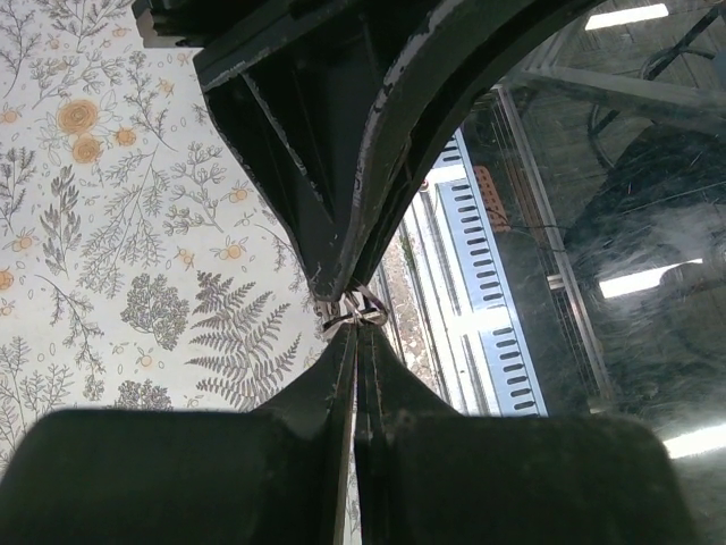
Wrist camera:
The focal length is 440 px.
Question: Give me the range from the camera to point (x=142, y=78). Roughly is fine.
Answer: around 45 cm

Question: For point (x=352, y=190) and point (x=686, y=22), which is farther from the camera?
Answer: point (x=686, y=22)

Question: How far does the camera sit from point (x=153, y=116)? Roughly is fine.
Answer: around 44 cm

